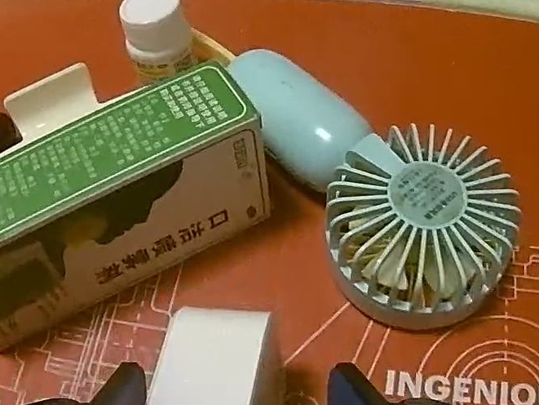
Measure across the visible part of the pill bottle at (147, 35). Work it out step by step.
Physical span ~ 2.6 cm
Edges: (124, 45), (186, 20)
Apparent span = sqrt((186 - 124)**2 + (45 - 20)**2) = 67 px
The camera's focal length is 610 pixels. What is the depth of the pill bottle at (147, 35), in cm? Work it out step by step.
Depth = focal length * physical span / apparent span = 610 * 2.6 / 67 = 23.7 cm
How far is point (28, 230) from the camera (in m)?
0.166
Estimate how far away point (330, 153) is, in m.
0.203
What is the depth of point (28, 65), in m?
0.284
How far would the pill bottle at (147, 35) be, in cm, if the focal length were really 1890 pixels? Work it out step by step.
Depth = focal length * physical span / apparent span = 1890 * 2.6 / 67 = 73.3 cm
